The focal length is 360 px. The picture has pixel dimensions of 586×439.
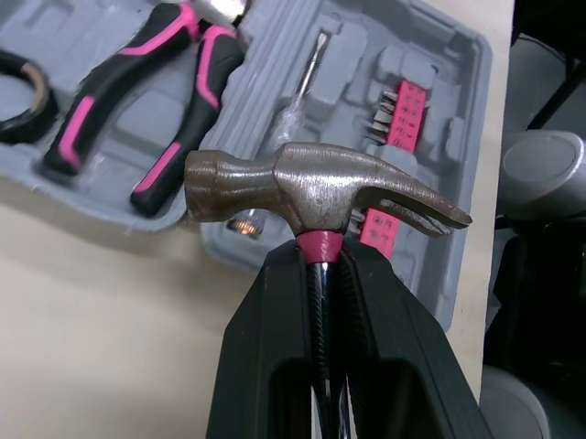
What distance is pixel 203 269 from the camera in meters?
0.165

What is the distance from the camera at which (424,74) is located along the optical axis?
209 mm

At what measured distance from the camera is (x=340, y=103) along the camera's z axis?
0.197 meters

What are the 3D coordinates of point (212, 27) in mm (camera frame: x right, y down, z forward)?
(-41, -100, 181)

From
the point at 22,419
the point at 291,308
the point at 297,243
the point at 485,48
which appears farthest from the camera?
the point at 485,48

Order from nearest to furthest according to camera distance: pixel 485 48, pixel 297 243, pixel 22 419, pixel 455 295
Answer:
pixel 297 243 < pixel 22 419 < pixel 455 295 < pixel 485 48

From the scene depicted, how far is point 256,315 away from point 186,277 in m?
0.104

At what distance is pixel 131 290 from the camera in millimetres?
156

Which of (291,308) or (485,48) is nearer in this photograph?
(291,308)

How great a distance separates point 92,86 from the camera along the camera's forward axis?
0.508 ft

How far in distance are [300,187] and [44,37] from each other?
6.39 inches

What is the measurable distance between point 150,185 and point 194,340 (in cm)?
7.0

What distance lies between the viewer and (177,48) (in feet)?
0.579

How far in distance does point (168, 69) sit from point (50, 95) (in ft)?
0.176

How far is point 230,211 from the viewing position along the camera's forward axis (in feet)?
0.336

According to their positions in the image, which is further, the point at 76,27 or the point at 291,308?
the point at 76,27

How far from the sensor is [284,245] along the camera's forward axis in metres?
0.098

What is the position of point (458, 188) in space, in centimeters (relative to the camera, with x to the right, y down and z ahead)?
(8.8, -1.9, 19.1)

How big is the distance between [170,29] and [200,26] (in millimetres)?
17

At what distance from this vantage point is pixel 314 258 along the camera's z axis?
9.0 cm

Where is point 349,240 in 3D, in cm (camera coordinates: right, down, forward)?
(1.5, 0.4, 9.7)

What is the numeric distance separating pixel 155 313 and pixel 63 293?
0.038 m

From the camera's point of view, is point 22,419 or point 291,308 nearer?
point 291,308
